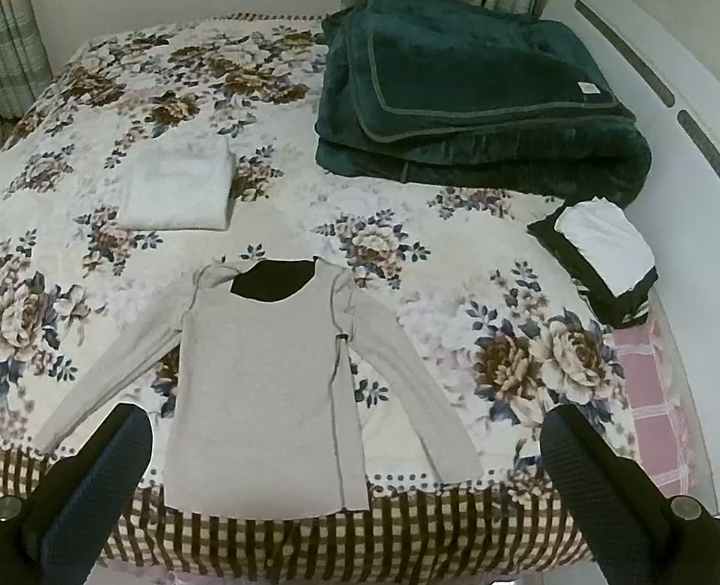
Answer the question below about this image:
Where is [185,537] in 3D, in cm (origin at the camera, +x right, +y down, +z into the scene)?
(-14.7, 21.2, 34.0)

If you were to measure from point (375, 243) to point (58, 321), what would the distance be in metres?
0.381

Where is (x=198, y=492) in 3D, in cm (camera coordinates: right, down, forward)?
(-13.8, 17.5, 36.1)

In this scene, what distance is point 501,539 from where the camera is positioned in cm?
36.5

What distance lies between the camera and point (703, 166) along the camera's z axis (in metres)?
0.476

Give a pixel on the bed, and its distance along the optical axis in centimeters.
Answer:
(47, 290), 46.3 centimeters

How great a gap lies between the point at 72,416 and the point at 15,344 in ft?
0.421

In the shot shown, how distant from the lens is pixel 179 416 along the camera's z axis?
1.303ft

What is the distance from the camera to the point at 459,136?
21.58 inches

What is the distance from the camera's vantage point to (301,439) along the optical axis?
15.79 inches

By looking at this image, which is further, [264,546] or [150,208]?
[150,208]

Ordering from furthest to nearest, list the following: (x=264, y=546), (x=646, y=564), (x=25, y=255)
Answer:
(x=25, y=255)
(x=264, y=546)
(x=646, y=564)

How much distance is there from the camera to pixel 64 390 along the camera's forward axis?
0.394 meters

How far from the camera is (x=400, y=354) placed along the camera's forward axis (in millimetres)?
463

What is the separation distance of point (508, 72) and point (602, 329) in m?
0.363

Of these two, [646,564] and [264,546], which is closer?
[646,564]

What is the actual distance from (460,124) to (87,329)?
49.2 centimetres

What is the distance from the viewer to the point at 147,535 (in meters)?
0.334
